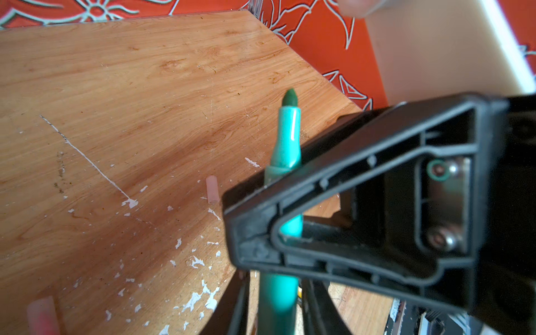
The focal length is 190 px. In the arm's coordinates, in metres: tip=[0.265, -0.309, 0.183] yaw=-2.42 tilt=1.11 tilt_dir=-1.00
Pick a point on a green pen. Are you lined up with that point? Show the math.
Green pen: pixel (285, 163)
Spot straight below the gripper: (271, 269)
Gap right in the picture ≈ -0.011 m (measured in the arm's xy plane; from this camera angle, the point appears right of the landing spot)
Gap up in the picture ≈ 0.024 m
Picture right, in the arm's axes = (cos(yaw), sin(yaw)) = (cos(-2.42), sin(-2.42)) = (-0.751, -0.661)
Picture up, in the arm's axes = (-sin(yaw), cos(yaw)) = (0.661, -0.751)
Move = gap right · picture right + gap up · picture up = -0.011 · (-0.751, -0.661) + 0.024 · (0.661, -0.751) = (0.024, -0.011) m
Goal = tip + move = (0.265, -0.309) + (0.024, -0.011) = (0.289, -0.320) m
Length of the move = √(0.024² + (-0.011)²) = 0.026 m
Lined up (within 0.02 m)? 0.026 ≥ 0.02, so no
